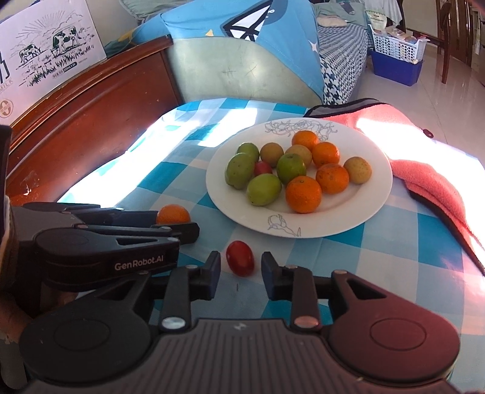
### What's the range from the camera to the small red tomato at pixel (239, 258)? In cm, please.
15.8cm

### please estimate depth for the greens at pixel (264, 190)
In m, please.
0.199m

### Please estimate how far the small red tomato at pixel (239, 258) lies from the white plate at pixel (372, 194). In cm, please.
13.5cm

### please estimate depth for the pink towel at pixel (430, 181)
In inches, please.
6.2in

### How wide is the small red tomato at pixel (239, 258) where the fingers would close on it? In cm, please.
2.0cm

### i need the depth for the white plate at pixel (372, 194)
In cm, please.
18.3cm

